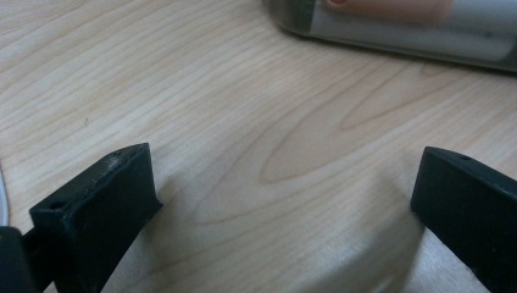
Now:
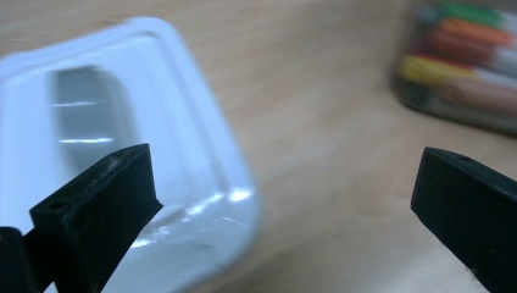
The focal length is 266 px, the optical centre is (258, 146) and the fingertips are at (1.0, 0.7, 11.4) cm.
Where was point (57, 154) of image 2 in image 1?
out of view
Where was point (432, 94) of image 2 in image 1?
[318, 6]
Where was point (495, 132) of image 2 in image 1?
[410, 58]
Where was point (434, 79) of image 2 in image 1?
out of view
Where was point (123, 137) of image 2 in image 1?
out of view
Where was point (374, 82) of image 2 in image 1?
[243, 3]
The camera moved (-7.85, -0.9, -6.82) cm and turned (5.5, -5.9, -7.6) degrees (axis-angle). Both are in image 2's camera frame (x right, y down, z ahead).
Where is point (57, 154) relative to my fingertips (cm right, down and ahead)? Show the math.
In image 1: out of view, so can't triangulate
Depth ≈ 19.3 cm
Right of the camera ≈ -14.8 cm
Down from the camera ≈ 0.6 cm
From the fingertips = (right, down, depth) - fingertips = (-14.8, 0.6, 19.3) - (1.0, 0.7, 11.4) = (-15.8, -0.1, 7.9) cm
Would closing now pinch that exact spot? no
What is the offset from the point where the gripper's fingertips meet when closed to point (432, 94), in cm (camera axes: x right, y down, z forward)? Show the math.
In image 1: (318, 6)
Lens distortion: small
Corrected for the turn = (318, 6) rotated by (-5.5, 5.9, 7.6) degrees = (361, 44)
Disparity in x = 361 - 432 = -71 px
Pixels from centre = 361 - 258 = 103 px
Depth = (focal length * move right - pixels from centre * move ahead) / disparity = (266 * (-7.85) - 103 * (-6.82)) / (-71) = (-2088.1 - (-702.46)) / (-71) = -1385.64 / (-71) = 19.5 cm
Right of the camera = (x - centre x) * depth / focal length = (432 - 258) * 19.5 / 266 = 12.8 cm
Down from the camera = (y - centre y) * depth / focal length = (94 - 146) * 19.5 / 266 = -3.8 cm
From the fingertips = (right, down, depth) - fingertips = (12.8, -3.8, 19.5) - (1.0, 0.7, 11.4) = (11.8, -4.5, 8.1) cm
Would closing now pinch that exact spot? no
